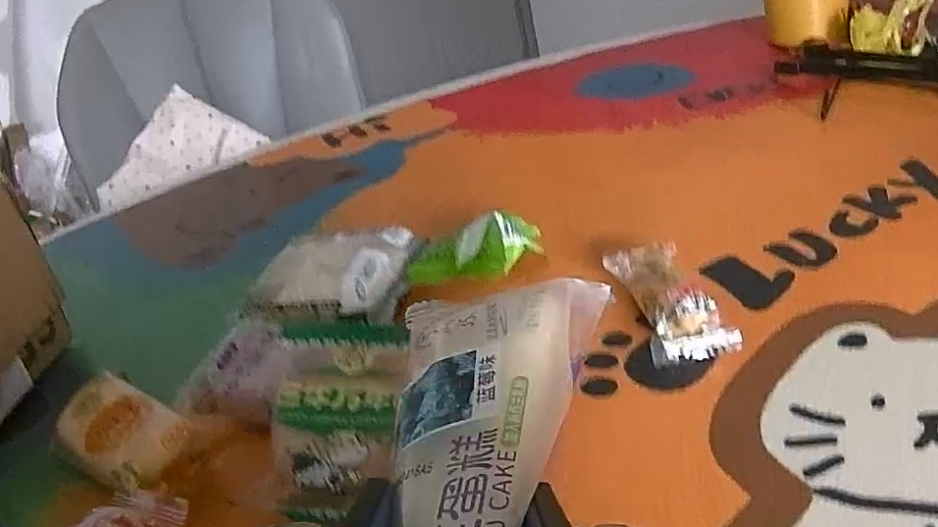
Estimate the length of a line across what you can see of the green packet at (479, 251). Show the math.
True size ≈ 6.0 cm
Opposite edges: (417, 285), (532, 224)
Size in pixels = √((532 − 417)² + (285 − 224)²) = 130 px
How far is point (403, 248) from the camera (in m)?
0.330
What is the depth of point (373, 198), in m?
0.446
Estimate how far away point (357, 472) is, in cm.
21.9
